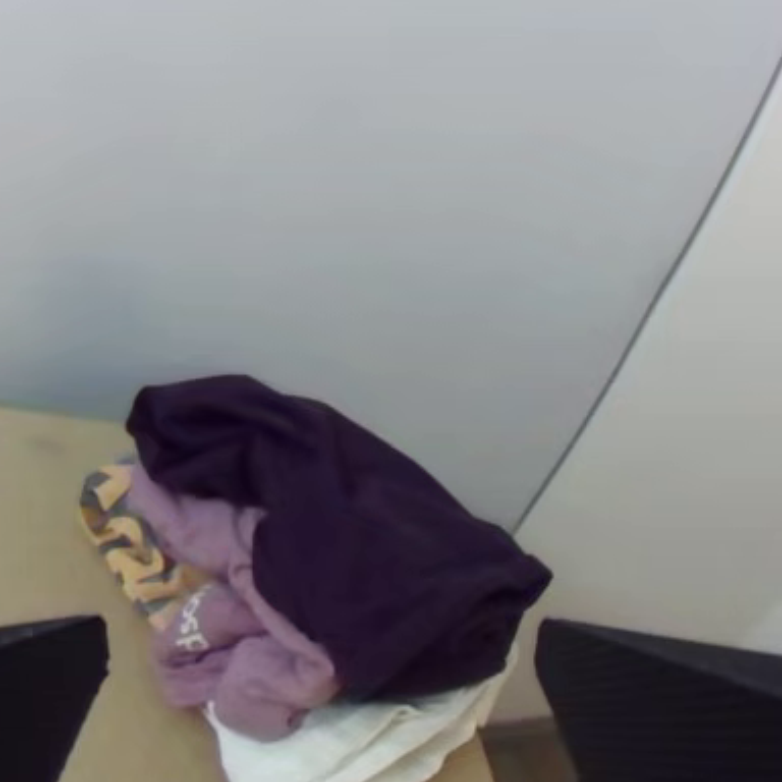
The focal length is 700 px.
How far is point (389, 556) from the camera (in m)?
0.35
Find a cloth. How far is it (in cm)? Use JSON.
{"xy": [241, 662], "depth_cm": 36.7}
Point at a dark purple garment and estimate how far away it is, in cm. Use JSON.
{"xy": [404, 581], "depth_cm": 34.5}
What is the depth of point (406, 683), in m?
0.34
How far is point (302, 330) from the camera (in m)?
0.65
